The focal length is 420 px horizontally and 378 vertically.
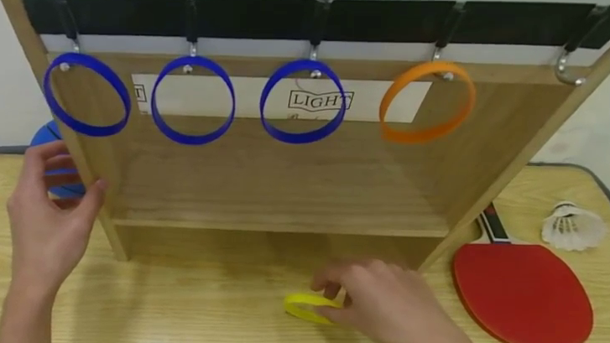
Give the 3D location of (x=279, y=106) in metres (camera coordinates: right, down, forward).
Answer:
(-0.039, -0.103, 0.630)

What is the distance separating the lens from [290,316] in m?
0.488

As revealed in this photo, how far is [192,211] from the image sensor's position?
1.492ft

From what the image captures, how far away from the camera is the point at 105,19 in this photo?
26.5cm

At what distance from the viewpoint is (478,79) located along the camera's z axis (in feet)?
1.084

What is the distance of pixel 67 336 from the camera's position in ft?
1.374

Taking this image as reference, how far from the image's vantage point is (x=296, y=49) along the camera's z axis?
11.95 inches

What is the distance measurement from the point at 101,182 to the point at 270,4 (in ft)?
0.795

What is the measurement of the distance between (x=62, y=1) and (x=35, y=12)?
22 millimetres

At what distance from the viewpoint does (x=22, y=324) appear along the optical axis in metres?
0.286

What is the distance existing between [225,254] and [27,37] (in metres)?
0.362

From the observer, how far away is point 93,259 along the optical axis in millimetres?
495

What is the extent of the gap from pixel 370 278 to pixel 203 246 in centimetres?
24.9

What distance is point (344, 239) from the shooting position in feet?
1.909

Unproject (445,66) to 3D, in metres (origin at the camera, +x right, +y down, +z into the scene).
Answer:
(0.087, -0.073, 0.308)

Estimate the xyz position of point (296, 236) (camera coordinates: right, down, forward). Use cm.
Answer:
(-1.2, 9.9, 57.2)

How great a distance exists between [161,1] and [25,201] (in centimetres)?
20.5
